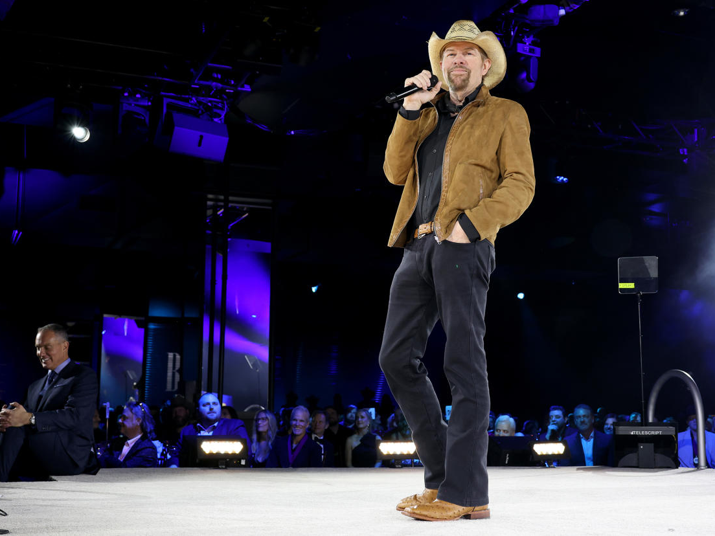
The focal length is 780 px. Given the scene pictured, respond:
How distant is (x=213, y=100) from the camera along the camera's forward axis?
8316mm

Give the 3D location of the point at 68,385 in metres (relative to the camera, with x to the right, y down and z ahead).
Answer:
(-1.55, 0.63, 4.24)

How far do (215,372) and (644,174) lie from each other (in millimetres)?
6874

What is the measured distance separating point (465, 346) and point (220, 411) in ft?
19.4

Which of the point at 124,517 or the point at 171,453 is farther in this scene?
the point at 171,453

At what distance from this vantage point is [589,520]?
6.86 feet

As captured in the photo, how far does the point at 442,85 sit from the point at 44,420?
8.95ft

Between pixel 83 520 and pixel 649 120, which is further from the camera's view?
pixel 649 120

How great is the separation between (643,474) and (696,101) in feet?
21.8

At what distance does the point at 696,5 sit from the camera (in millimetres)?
7616

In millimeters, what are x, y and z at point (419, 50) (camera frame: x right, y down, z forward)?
(642, -2261, 8133)

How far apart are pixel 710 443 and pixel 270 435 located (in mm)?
4516

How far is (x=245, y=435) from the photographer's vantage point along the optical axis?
23.2 ft

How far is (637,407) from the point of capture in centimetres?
1607

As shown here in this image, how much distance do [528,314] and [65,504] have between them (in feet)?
45.9

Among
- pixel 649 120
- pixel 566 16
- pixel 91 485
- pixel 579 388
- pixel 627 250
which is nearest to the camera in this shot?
pixel 91 485

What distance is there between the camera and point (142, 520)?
2132 millimetres

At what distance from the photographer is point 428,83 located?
7.32ft

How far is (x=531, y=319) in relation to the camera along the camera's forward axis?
15.9 metres

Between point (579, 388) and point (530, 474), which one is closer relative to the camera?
point (530, 474)

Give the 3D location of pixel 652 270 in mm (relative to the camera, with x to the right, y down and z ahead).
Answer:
(1839, 18, 4868)

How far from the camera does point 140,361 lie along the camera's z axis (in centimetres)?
1436

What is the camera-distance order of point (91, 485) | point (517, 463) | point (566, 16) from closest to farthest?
point (91, 485), point (517, 463), point (566, 16)
